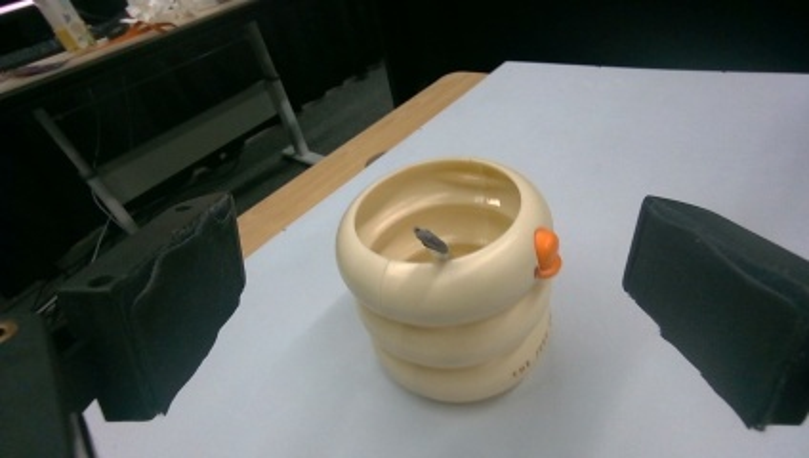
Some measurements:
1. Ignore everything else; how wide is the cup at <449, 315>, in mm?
99 millimetres
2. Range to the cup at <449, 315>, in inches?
6.7 inches
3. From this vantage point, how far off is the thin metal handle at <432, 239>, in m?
0.151 metres
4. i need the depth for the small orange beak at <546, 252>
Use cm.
17.0 centimetres
